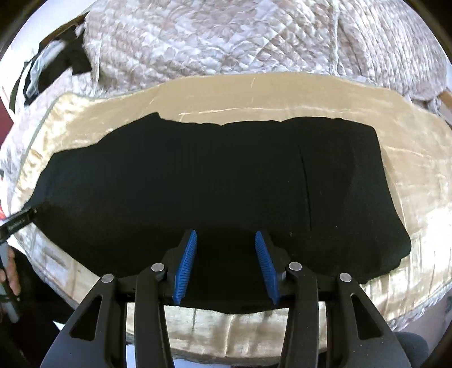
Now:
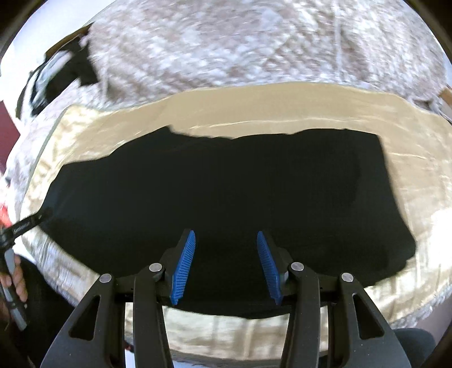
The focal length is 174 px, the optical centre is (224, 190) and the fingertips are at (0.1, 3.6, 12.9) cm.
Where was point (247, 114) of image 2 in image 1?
[238, 102]
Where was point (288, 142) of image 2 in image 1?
[278, 130]
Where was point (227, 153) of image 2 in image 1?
[217, 140]
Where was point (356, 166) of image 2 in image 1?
[349, 156]
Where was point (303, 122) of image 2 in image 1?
[295, 111]
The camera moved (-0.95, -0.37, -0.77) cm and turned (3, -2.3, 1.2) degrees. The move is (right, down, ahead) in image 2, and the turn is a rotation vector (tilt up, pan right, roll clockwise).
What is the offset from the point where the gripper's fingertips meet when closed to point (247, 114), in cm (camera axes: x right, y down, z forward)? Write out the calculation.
Same point in image 1: (238, 102)
Lens distortion: small
With the camera's turn undone = (238, 102) rotated by (-3, 2.3, -1.2) degrees = (243, 113)
Disparity in x = 243 − 247 = -4 px, too small to triangulate
Depth ≈ 27.1 cm
Right of the camera ≈ 3.8 cm
Down from the camera ≈ -12.7 cm
From the fingertips = (right, down, depth) − fingertips = (3.8, -12.7, 27.1) − (0.1, 3.6, 12.9) = (3.7, -16.3, 14.2) cm
Between the fingers? no
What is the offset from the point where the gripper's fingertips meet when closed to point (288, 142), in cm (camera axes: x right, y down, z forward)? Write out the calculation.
Same point in image 1: (278, 130)
Lens distortion: small
With the camera's turn undone = (278, 130) rotated by (-3, 2.3, -1.2) degrees = (284, 138)
Disparity in x = 284 − 288 = -4 px, too small to triangulate
Depth ≈ 18.7 cm
Right of the camera ≈ 7.4 cm
Down from the camera ≈ -5.6 cm
From the fingertips = (right, down, depth) − fingertips = (7.4, -5.6, 18.7) − (0.1, 3.6, 12.9) = (7.3, -9.2, 5.8) cm
Between the fingers? no
